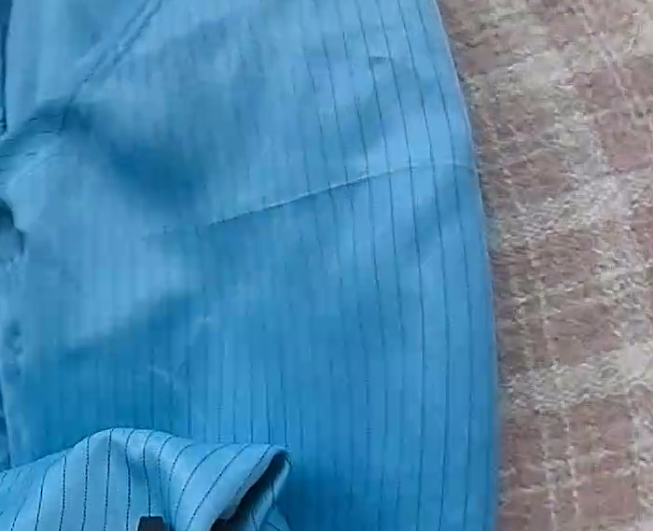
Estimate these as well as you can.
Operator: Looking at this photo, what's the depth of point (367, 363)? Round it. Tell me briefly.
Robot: It's about 13 centimetres away.
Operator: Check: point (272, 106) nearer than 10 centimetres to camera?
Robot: Nope.
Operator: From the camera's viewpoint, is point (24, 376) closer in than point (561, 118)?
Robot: Nope.
